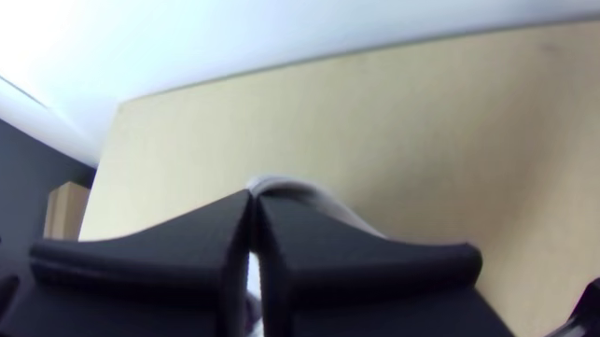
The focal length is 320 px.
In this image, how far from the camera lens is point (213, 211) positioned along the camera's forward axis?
3.06 inches

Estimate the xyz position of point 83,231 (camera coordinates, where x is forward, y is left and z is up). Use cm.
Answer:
(60.2, 48.0, -16.5)

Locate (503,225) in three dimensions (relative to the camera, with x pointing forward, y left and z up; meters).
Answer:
(0.300, -0.226, -0.072)

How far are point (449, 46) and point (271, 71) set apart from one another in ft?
0.965

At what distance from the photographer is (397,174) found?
377 millimetres

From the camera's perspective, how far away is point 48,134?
1100 mm

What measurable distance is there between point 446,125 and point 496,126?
0.067 m

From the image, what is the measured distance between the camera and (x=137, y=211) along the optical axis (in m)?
0.543

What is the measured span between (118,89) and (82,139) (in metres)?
0.593

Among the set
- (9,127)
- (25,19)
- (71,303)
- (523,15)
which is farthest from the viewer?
(9,127)

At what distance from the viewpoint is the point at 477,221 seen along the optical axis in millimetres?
316

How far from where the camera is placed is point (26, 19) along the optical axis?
41.7 cm

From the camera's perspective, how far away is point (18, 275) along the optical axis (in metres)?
1.075

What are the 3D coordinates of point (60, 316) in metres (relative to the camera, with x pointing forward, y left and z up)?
(0.031, 0.031, -0.022)

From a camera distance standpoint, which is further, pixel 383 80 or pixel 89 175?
pixel 89 175

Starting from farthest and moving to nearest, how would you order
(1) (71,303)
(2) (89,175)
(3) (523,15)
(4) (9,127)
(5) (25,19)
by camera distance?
1. (2) (89,175)
2. (4) (9,127)
3. (5) (25,19)
4. (3) (523,15)
5. (1) (71,303)

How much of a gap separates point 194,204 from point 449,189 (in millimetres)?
370

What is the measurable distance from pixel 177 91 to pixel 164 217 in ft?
0.877

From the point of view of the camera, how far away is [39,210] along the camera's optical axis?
1.228m

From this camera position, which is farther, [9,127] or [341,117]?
[9,127]

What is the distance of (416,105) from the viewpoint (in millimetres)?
393

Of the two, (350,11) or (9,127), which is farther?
(9,127)

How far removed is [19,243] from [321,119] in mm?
1606
